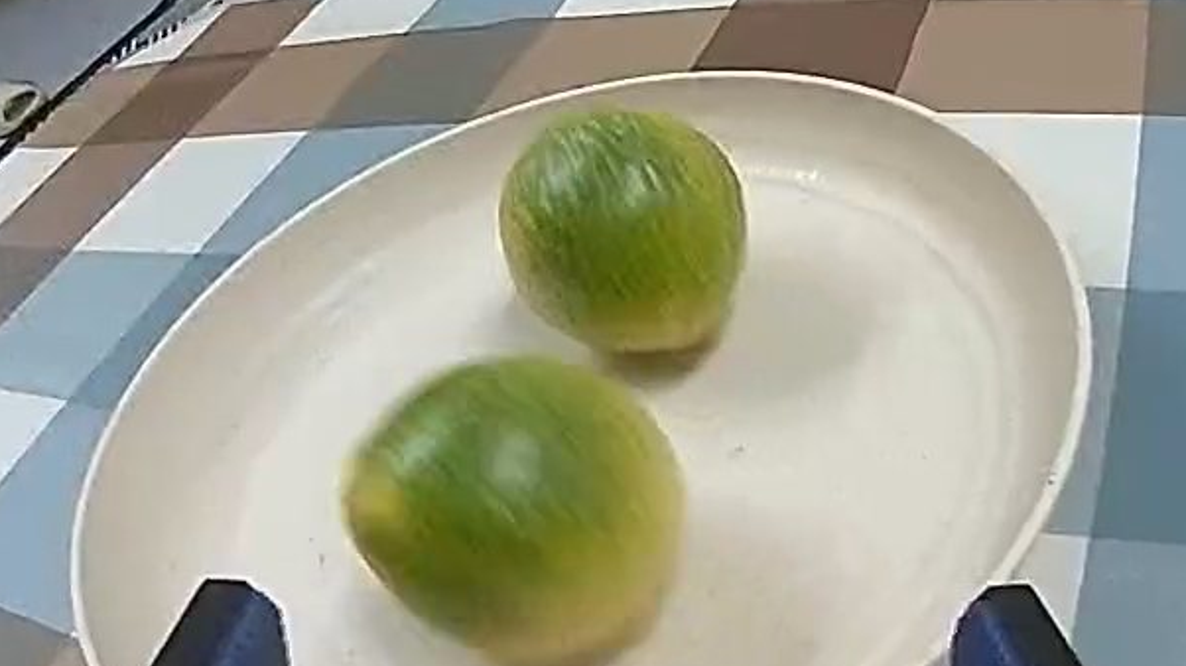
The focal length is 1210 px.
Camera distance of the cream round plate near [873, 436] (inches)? 9.2 in
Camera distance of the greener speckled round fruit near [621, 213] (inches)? 9.6 in
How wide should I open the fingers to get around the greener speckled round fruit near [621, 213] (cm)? 5.2 cm
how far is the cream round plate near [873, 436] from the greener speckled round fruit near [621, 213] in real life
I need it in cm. 6.7 cm
